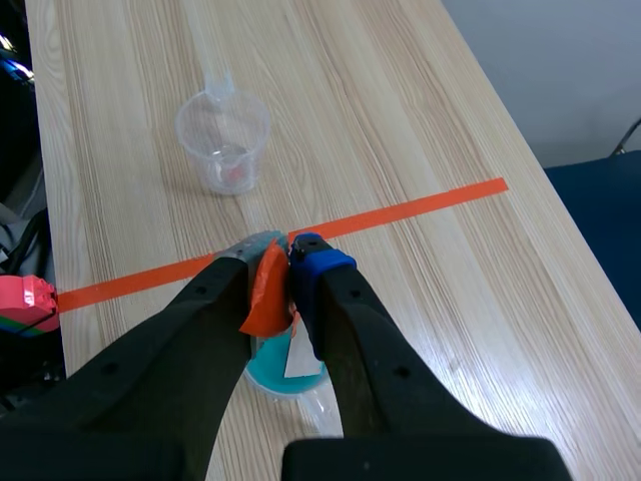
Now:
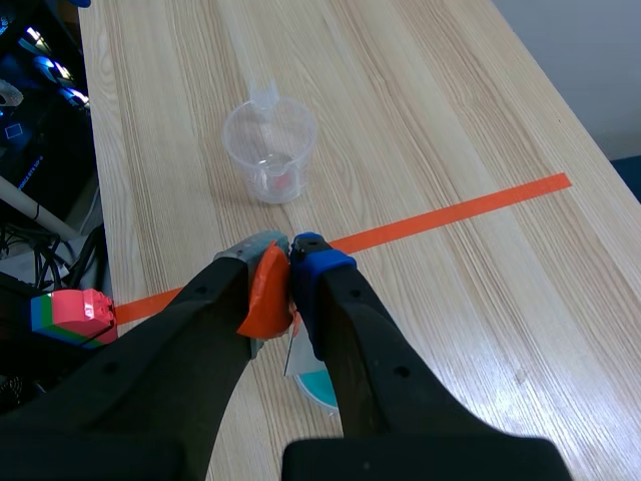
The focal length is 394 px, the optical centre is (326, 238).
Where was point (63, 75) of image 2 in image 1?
[5, 46]
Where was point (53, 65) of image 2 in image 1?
out of view
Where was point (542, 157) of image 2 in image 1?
[484, 162]
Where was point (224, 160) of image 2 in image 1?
[178, 149]
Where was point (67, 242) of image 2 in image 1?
[6, 225]
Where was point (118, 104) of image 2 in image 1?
[66, 85]
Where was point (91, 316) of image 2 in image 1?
[31, 303]
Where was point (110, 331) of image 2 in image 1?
[52, 319]
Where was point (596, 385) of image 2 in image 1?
[519, 372]
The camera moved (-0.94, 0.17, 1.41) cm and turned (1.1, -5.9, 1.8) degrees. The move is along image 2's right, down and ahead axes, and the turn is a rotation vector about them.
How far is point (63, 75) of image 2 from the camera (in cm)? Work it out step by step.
Match in image 1: (5, 46)
Lens distortion: small
With the camera's turn undone = (5, 46) rotated by (-1.1, 5.9, -1.8) degrees = (65, 78)
Parallax in y = 78 − 75 = 3 px, too small to triangulate
Depth by eye ≈ 116.5 cm
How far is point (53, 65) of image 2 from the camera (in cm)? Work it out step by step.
Match in image 1: out of view, so can't triangulate
Depth by eye ≈ 112.7 cm
